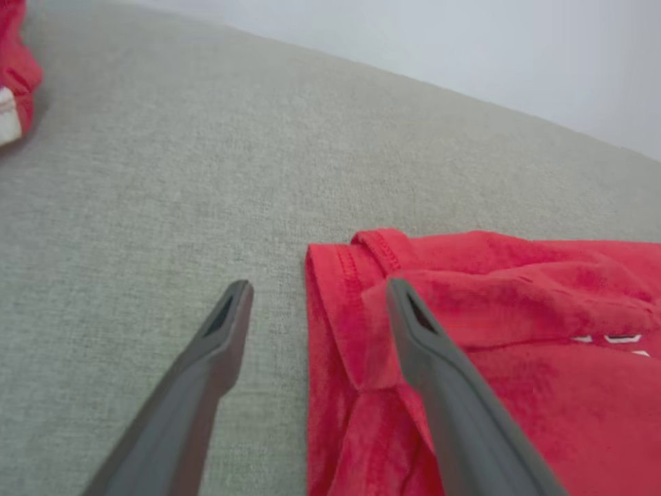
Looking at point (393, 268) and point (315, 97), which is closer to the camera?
point (393, 268)

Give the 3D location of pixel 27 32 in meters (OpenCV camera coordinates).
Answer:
(-0.209, -0.149, 0.208)

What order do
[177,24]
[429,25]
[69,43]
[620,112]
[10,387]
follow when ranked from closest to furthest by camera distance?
[10,387] → [69,43] → [177,24] → [429,25] → [620,112]

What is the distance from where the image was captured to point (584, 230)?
0.255 metres

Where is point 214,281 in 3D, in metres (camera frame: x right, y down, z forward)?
(-0.049, 0.014, 0.143)

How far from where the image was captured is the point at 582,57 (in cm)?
56.2

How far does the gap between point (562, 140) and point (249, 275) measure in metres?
0.364

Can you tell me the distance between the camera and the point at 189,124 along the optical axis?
19.3 centimetres

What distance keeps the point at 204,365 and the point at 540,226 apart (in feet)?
0.799

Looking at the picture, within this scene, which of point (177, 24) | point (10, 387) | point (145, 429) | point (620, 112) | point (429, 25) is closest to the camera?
point (145, 429)

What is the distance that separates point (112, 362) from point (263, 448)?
0.061 meters

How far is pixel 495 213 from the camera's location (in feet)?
0.763

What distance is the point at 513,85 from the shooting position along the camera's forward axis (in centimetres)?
59.0

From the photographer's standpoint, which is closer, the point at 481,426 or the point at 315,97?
the point at 481,426

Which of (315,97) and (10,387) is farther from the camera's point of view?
(315,97)

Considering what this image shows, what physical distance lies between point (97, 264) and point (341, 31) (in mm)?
494

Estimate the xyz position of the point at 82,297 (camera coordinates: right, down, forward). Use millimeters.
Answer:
(-94, 19, 123)

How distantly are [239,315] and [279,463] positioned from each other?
0.064 m

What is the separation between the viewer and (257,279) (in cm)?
15.0

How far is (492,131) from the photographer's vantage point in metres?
0.308

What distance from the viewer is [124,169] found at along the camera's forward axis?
0.526 ft

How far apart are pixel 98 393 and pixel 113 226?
0.069 m

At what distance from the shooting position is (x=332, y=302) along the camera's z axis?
13.5 cm
